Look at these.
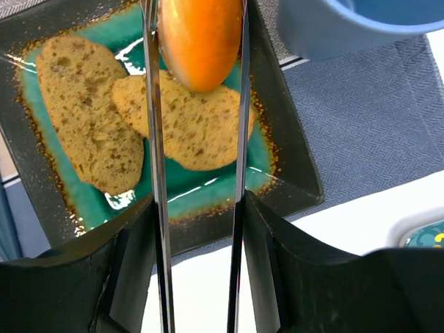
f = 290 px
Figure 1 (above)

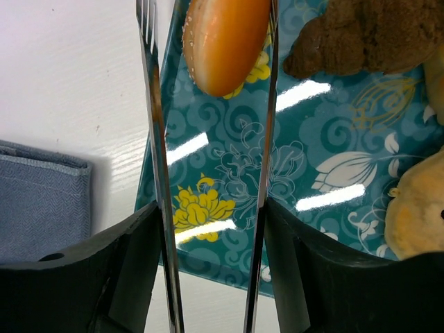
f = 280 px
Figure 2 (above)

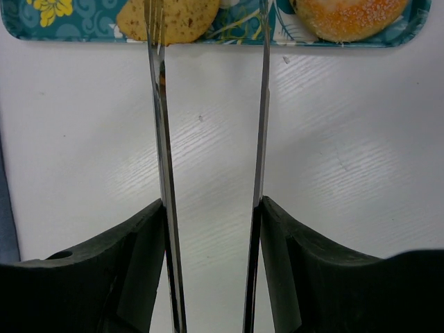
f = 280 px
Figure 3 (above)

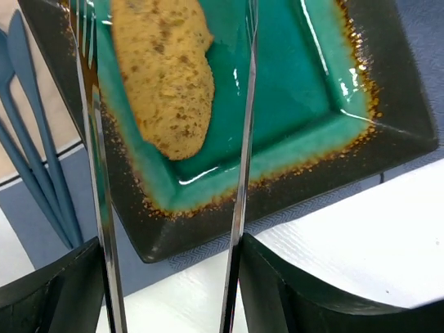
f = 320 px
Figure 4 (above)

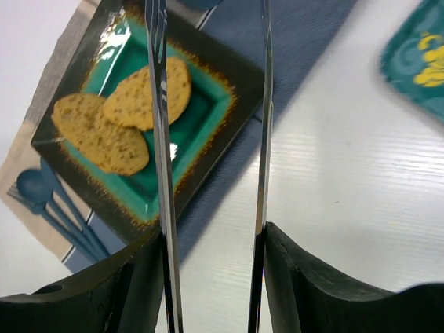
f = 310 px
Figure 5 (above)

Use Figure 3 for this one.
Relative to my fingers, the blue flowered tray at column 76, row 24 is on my left.
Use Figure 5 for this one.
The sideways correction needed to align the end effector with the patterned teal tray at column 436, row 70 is 6.4 inches right.
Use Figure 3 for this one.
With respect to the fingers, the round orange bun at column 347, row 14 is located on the right.
